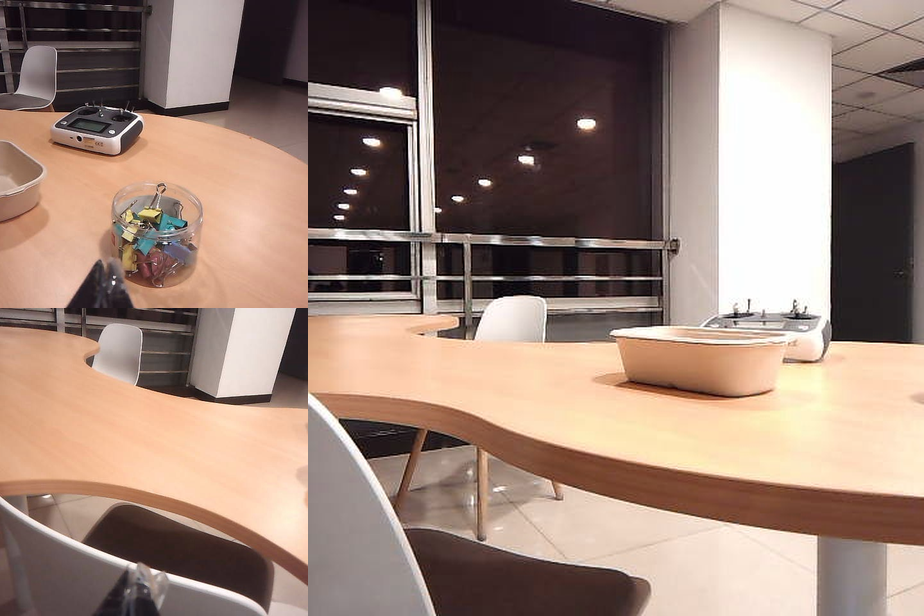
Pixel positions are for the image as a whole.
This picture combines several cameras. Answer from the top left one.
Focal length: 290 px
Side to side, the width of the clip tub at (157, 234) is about 0.091 m.
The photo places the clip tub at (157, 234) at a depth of 0.277 m.
